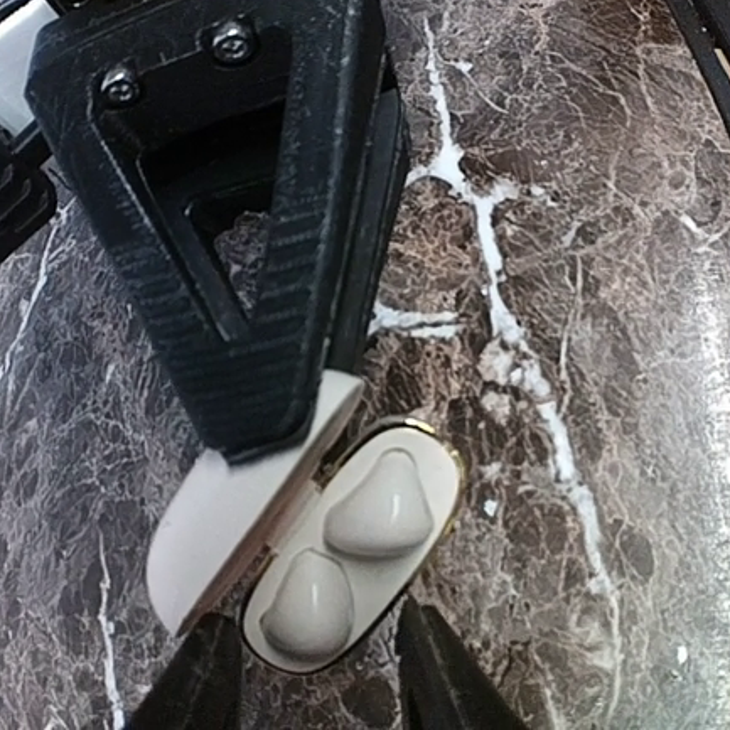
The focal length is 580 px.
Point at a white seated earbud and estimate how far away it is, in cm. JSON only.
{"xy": [381, 520], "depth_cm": 8.8}
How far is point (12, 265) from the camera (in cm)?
31.3
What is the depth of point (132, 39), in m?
0.09
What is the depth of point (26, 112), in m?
0.13
